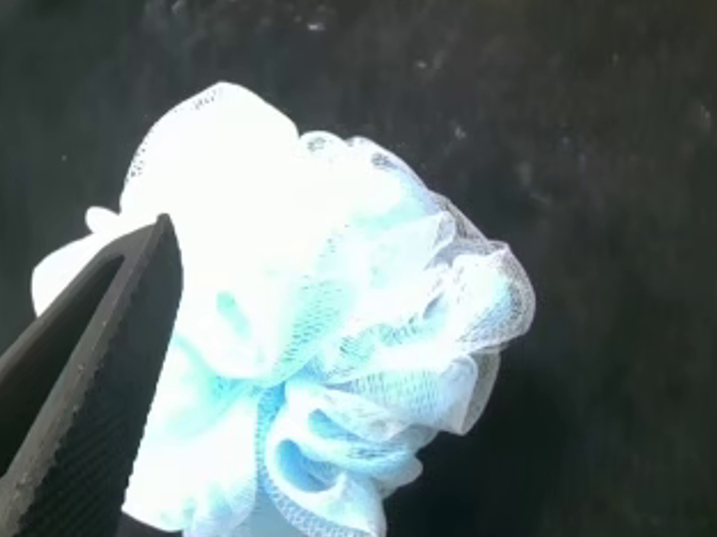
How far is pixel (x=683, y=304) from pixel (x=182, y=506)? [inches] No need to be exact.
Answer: 6
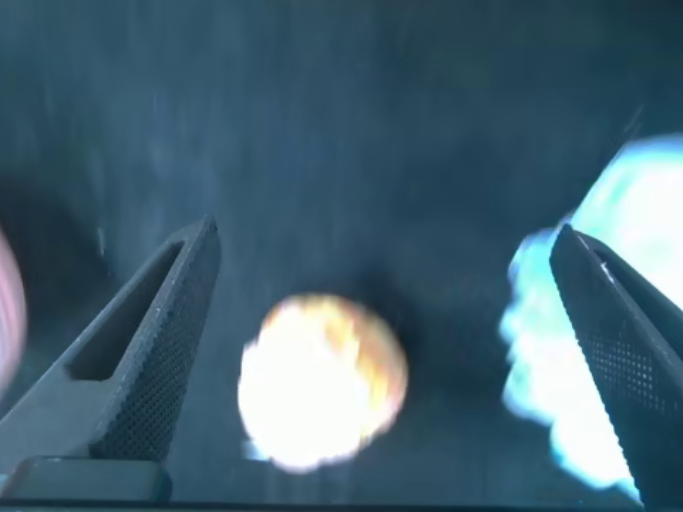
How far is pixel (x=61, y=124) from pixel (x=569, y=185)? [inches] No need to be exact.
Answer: 9
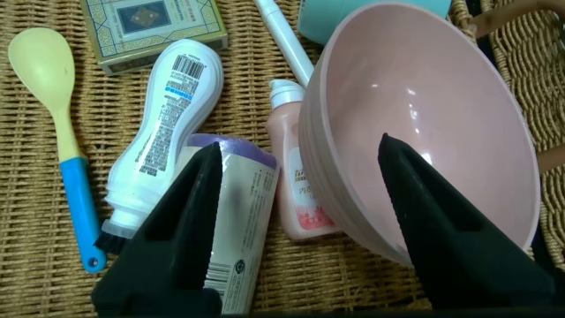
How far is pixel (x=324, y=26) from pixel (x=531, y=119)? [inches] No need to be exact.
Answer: 8
